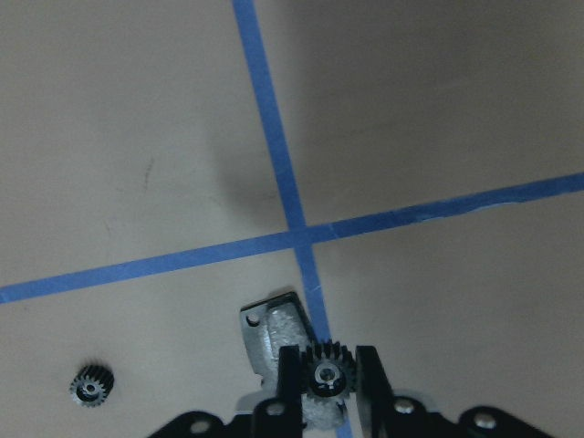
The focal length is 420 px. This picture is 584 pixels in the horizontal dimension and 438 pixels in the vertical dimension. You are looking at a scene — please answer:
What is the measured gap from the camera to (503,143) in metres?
0.22

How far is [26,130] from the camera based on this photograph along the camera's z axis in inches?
8.43

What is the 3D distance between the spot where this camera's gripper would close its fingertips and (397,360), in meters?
0.11

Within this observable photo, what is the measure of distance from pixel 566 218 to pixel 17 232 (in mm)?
300

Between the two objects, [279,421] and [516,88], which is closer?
[279,421]

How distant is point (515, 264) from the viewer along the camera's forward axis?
240mm

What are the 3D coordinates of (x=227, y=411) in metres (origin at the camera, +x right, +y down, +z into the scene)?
(-0.041, 0.117, 0.259)

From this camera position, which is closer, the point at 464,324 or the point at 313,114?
the point at 313,114

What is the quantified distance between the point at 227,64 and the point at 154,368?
0.581ft

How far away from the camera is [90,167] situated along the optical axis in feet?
0.72

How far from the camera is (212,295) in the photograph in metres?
0.24

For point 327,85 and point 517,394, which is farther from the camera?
point 517,394

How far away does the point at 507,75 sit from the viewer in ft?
0.70

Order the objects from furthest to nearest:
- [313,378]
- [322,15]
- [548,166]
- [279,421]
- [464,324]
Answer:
[464,324] → [548,166] → [322,15] → [313,378] → [279,421]

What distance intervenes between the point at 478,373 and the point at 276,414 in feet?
0.63

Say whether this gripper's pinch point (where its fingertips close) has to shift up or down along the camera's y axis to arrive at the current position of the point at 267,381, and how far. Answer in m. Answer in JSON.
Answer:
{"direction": "down", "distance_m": 0.037}

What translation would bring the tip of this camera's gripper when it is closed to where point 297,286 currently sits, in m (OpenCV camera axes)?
(-0.011, -0.020, 0.079)

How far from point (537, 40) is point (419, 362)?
7.34 inches

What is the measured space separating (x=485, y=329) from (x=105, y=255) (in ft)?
0.73

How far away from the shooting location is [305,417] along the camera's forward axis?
11.0cm

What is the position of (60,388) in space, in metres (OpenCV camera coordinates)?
(-0.140, 0.100, 0.253)

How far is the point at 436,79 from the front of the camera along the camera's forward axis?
0.21m

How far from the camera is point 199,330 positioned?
0.24m

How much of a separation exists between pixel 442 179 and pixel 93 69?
18.6 cm

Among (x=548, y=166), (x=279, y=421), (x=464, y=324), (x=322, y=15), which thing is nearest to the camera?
(x=279, y=421)

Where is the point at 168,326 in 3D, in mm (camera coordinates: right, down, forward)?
(-73, 61, 244)

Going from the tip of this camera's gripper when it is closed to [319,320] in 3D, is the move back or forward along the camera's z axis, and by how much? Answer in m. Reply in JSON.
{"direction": "forward", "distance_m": 0.085}
